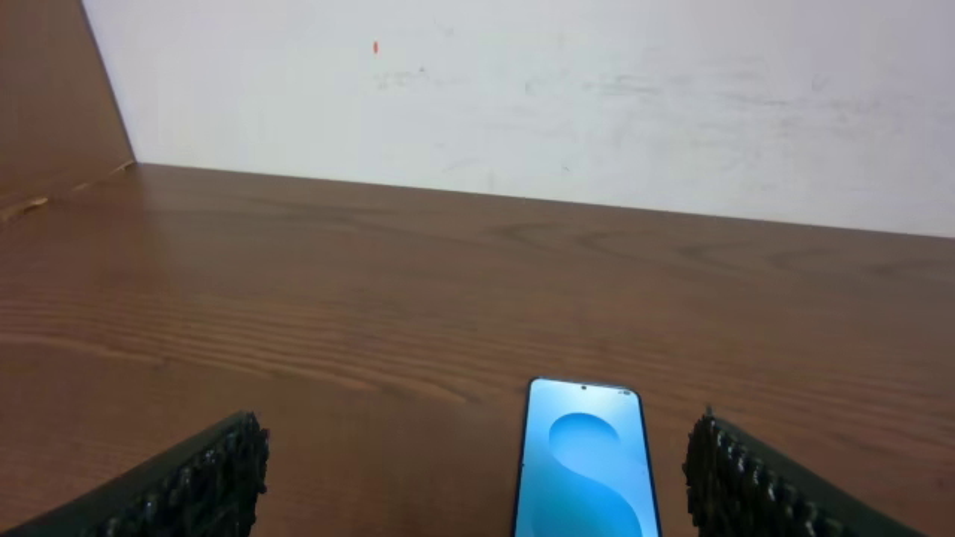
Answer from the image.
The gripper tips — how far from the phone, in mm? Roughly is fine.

201

